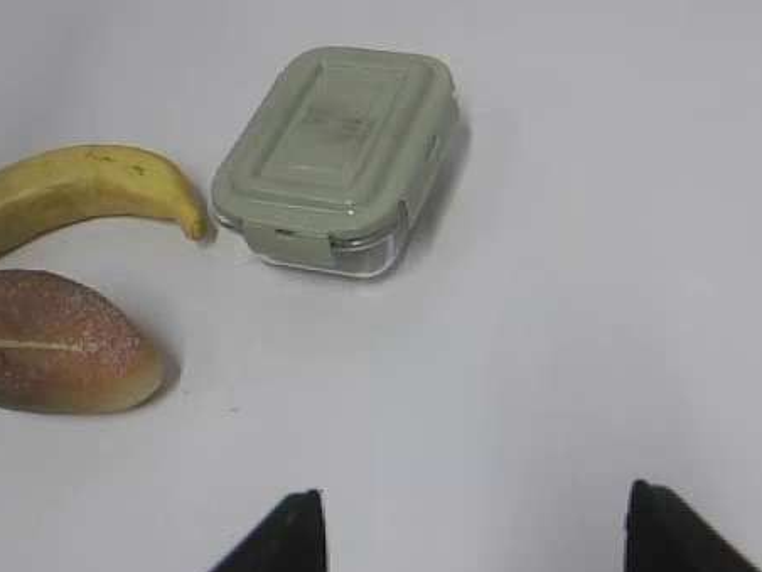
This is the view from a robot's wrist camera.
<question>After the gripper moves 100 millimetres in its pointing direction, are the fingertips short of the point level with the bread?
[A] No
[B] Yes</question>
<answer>B</answer>
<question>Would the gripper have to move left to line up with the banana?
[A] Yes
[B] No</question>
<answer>A</answer>
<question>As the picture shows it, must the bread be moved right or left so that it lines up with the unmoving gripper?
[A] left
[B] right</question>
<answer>B</answer>
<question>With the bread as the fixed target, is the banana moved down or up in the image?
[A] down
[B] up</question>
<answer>A</answer>
